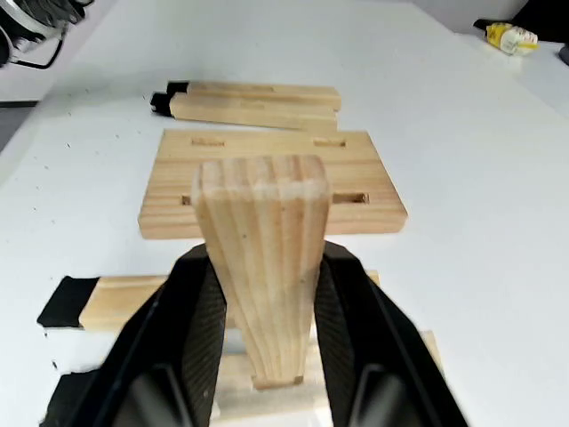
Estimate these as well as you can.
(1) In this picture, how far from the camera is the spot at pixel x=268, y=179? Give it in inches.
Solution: 2.5 in
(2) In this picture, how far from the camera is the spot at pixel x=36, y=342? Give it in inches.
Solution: 7.1 in
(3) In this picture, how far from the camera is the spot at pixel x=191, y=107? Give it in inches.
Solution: 13.3 in
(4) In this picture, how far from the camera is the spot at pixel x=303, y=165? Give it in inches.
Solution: 2.6 in
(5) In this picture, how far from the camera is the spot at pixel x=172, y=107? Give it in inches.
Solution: 13.3 in
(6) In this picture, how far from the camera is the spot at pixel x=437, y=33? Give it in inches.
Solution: 23.9 in
